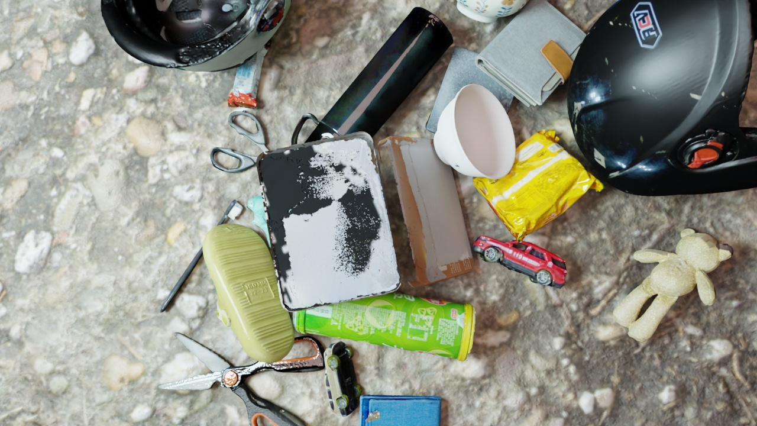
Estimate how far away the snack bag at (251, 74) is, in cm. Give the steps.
Edge pixels: (267, 42), (253, 108)
Physical span parallel to the image plane ≈ 9.2 cm
Span in the image = √((267 − 253)² + (108 − 42)²) = 67 px
Focal length ≈ 540 px
Distance from the camera = focal length × physical span / span in the image = 540 × 9.2 / 67 = 74.1 cm
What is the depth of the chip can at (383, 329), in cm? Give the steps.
Edge pixels: (293, 313), (472, 340)
Physical span parallel to the image plane ≈ 22.6 cm
Span in the image = √((472 − 293)² + (340 − 313)²) = 181 px
Distance from the camera = focal length × physical span / span in the image = 540 × 22.6 / 181 = 67.4 cm
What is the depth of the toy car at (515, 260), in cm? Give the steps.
Edge pixels: (476, 238), (565, 278)
Physical span parallel to the image plane ≈ 12.3 cm
Span in the image = √((565 − 476)² + (278 − 238)²) = 98 px
Distance from the camera = focal length × physical span / span in the image = 540 × 12.3 / 98 = 67.8 cm
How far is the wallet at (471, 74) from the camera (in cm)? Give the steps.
Edge pixels: (465, 48), (433, 133)
Physical span parallel to the image plane ≈ 12.0 cm
Span in the image = √((465 − 433)² + (133 − 48)²) = 91 px
Distance from the camera = focal length × physical span / span in the image = 540 × 12.0 / 91 = 71.2 cm
